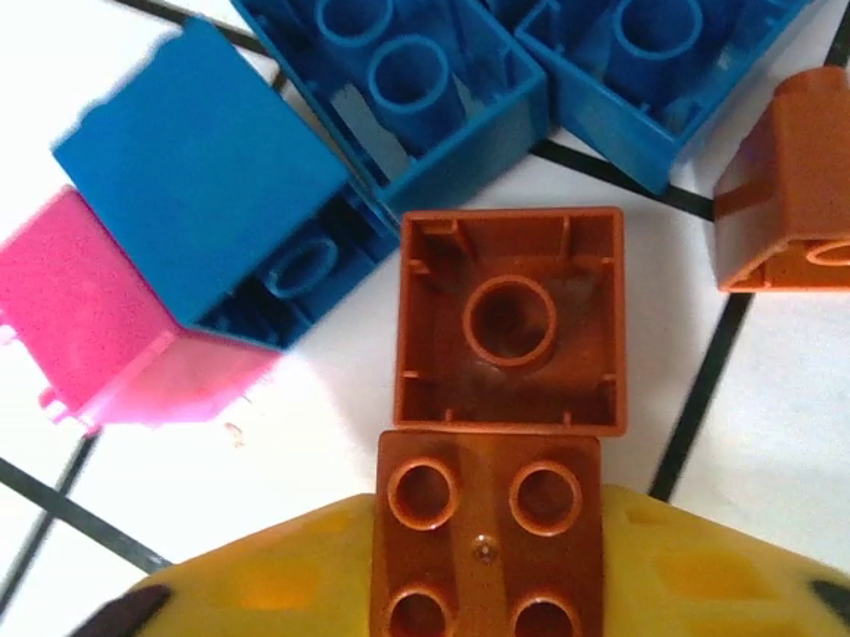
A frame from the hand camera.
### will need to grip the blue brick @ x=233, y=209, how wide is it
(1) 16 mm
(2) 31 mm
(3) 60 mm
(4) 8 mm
2

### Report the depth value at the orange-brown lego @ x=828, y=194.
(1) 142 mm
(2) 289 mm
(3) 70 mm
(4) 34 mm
3

